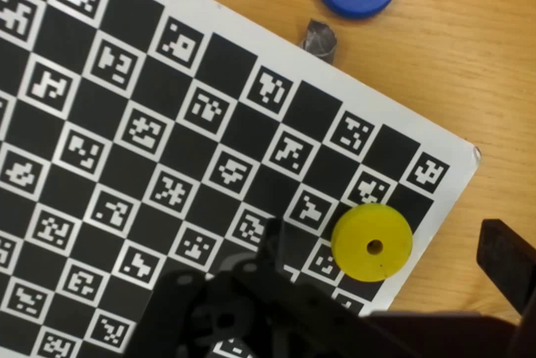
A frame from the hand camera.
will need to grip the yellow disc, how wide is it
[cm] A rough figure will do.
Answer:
4 cm
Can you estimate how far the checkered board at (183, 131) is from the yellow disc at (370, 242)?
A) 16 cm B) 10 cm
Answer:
B
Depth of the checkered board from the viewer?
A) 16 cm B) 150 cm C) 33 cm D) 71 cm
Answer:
A
